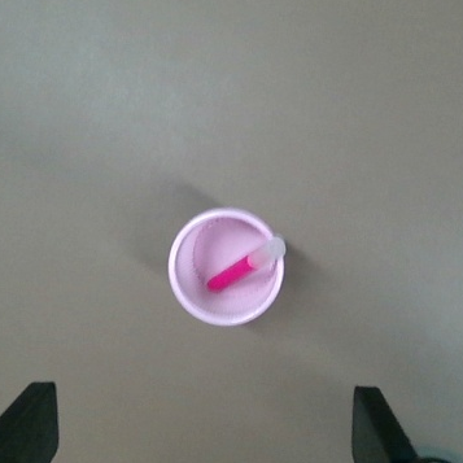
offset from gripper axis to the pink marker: Right: 3 cm, then up: 2 cm
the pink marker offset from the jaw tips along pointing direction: 23 cm
